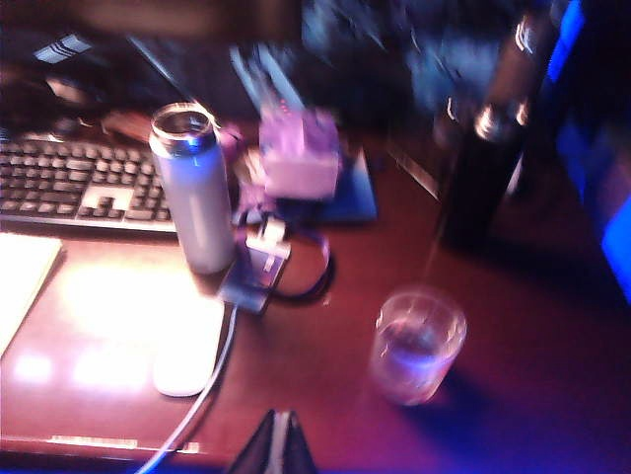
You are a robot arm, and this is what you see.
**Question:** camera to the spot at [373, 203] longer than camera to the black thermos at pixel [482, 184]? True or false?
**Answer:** True

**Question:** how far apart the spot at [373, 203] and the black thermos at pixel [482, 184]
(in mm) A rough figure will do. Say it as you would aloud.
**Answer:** One hundred seventy-two millimetres

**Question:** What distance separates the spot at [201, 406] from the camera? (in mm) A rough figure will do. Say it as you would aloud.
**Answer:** Four hundred forty-seven millimetres

